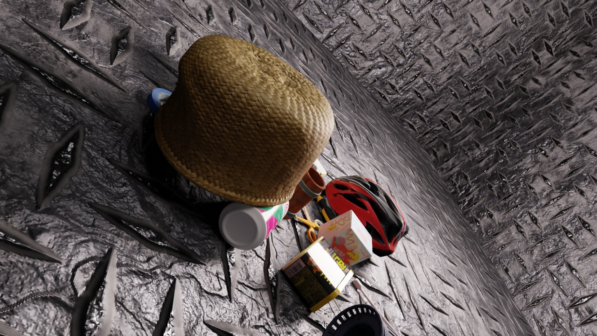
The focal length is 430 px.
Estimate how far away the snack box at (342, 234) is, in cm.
99.8
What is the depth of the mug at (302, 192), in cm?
97.8
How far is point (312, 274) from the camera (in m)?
0.816
